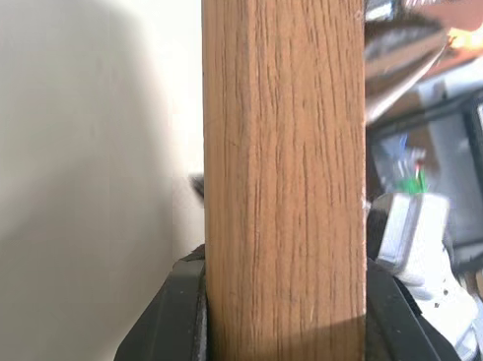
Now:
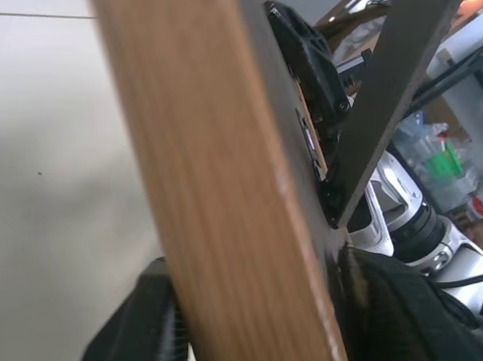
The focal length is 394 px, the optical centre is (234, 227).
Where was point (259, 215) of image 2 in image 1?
moved
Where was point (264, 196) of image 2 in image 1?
moved
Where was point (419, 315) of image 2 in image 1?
on the gripper
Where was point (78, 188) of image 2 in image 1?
[140, 135]
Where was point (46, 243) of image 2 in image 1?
[103, 202]
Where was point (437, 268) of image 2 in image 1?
out of view
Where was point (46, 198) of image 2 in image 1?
[107, 139]
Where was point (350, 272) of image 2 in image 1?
on the gripper
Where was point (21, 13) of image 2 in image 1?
out of view
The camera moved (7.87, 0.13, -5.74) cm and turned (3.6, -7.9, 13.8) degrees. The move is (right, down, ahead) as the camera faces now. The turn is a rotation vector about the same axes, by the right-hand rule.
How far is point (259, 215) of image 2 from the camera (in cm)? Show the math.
Match in image 1: it moved, so can't triangulate
Depth by eye ~ 6.6 cm
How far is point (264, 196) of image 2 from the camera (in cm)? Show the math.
Match in image 1: it moved, so can't triangulate
Depth by eye ~ 6.6 cm
